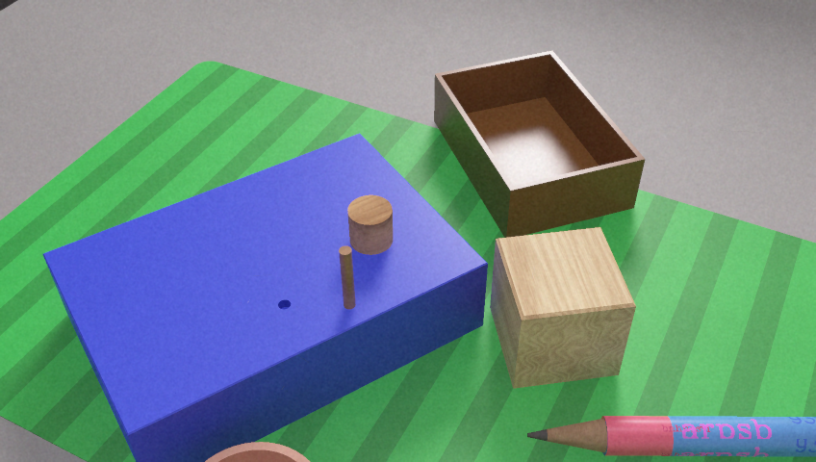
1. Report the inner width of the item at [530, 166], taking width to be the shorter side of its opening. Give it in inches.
2.5 inches.
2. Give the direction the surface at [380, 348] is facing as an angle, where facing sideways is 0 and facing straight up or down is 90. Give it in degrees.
0°.
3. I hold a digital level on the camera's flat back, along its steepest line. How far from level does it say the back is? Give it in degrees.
47°.
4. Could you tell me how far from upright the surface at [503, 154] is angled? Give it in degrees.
90°.
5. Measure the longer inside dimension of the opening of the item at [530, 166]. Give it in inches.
3.7 inches.
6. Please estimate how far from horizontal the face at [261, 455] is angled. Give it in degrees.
90°.
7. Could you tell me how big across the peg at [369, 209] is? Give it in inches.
0.7 inches.
